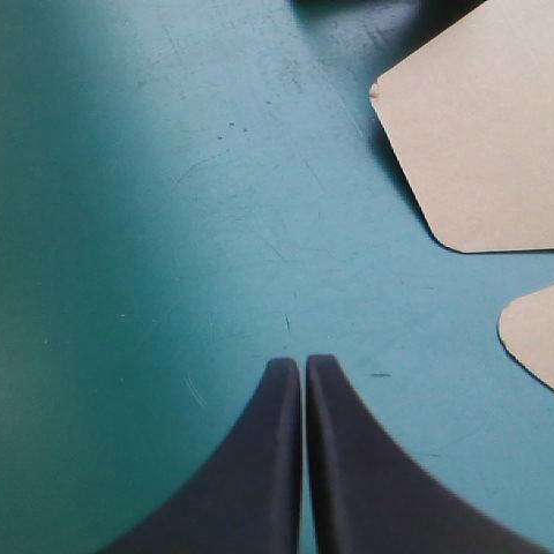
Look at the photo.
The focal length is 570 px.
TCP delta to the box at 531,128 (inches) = right 4.8 / up 1.0 / forward 7.8
